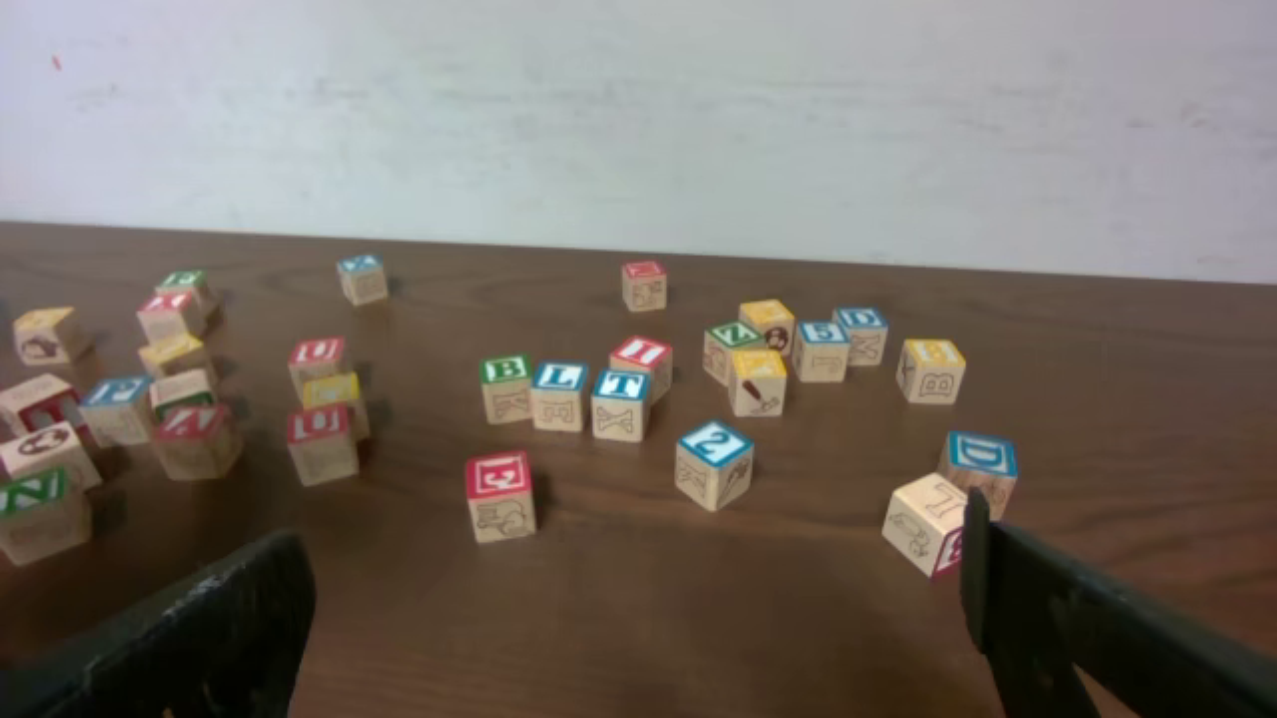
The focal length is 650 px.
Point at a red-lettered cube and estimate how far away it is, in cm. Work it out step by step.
Location: (322, 441)
Edge pixels: (314, 408), (329, 479)
Span in pixels = √((329 − 314)² + (479 − 408)²) = 73 px
Actual span ≈ 3.9 cm
Distance from the camera = focal length × actual span / span in pixels = 650 × 3.9 / 73 = 34.7 cm
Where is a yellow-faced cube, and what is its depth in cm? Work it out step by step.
Location: (928, 371)
Edge pixels: (930, 340), (930, 403)
Span in pixels = 403 − 340 = 63 px
Actual span ≈ 4.1 cm
Distance from the camera = focal length × actual span / span in pixels = 650 × 4.1 / 63 = 42.3 cm
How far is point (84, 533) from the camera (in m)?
0.318
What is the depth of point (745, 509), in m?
0.334
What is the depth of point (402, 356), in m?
0.470
